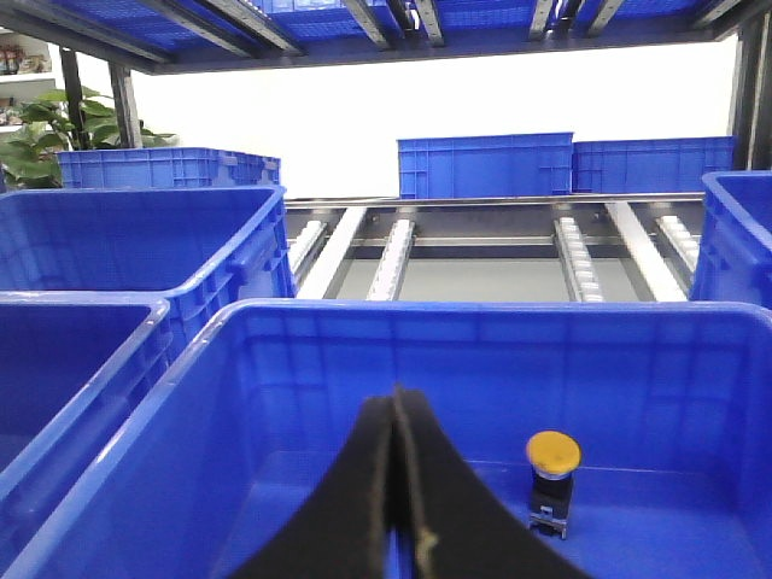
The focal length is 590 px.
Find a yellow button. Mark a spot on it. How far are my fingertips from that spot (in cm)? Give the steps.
Where the fingertips would meet: at (394, 437), depth ≈ 11.7 cm
Yellow button: at (553, 452), depth ≈ 42.5 cm
Forward = object depth - fingertip depth = 42.5 - 11.7 = 30.8 cm
Right of the fingertips ≈ 11.6 cm
Down from the fingertips ≈ 9.4 cm
Distance = sqrt(forward^2 + right^2 + down^2) = sqrt(30.8^2 + 11.6^2 + 9.4^2) = 34.2 cm
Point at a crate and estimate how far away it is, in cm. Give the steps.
Position in the image: (508, 165)
Opposite edges: (399, 170), (570, 163)
Size in the image = sqrt((570 - 399)^2 + (170 - 163)^2) = 171 px
Real size ≈ 38.1 cm
Distance from the camera = focal length * real size / size in the image = 590 * 38.1 / 171 = 131.5 cm
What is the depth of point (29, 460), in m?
0.357
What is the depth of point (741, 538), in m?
0.430
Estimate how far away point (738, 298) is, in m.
0.585
